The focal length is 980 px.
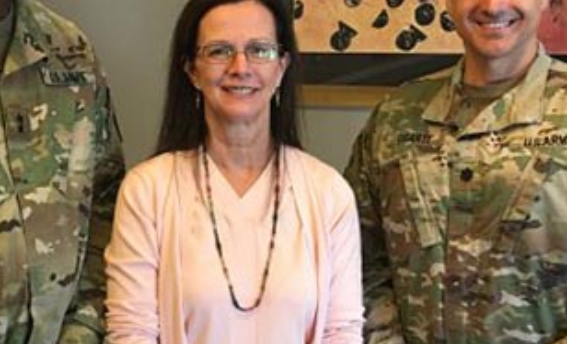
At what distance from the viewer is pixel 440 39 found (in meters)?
2.76

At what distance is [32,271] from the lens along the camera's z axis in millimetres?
1630

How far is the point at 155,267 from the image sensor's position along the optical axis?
1610 mm

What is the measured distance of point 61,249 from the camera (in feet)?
5.49

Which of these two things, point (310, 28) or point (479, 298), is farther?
point (310, 28)

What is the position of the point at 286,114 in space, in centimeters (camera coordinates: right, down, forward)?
(0, -10, 177)

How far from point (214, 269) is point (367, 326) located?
1.22ft

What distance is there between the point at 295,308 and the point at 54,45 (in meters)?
0.64

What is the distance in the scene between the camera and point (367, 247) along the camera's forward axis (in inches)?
73.7

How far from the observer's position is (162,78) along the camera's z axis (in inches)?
124

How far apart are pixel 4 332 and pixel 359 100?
1.50 metres

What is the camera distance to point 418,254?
1760 millimetres

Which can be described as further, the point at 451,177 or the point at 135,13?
the point at 135,13

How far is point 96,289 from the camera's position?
5.80 ft

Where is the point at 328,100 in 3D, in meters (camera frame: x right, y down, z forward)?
(0.13, -0.21, 2.90)

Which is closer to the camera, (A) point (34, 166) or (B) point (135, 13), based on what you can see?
(A) point (34, 166)

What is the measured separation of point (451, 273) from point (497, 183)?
177 mm

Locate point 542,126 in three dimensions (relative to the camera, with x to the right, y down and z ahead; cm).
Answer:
(44, -8, 169)

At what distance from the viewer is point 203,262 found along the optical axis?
1591mm

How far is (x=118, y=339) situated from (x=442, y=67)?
1.48 metres

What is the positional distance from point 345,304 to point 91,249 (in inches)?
18.9
